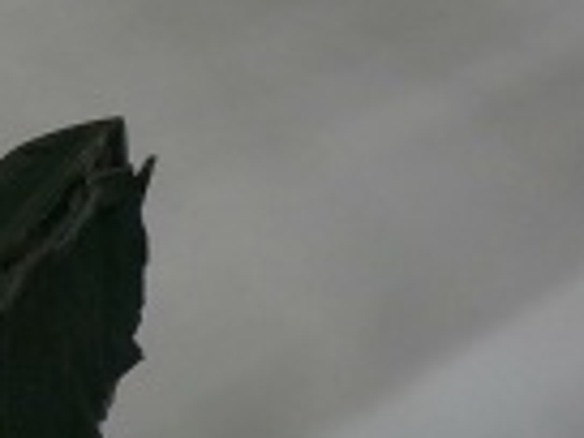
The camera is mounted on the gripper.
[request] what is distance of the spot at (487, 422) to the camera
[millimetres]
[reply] about 198 millimetres
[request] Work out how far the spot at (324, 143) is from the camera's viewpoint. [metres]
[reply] about 0.263 metres
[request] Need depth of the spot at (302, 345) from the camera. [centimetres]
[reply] about 21.5 centimetres
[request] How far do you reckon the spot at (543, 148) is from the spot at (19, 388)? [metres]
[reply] about 0.204 metres
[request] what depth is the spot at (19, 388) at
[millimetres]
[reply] about 76 millimetres
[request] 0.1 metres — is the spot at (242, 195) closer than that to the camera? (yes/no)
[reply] no
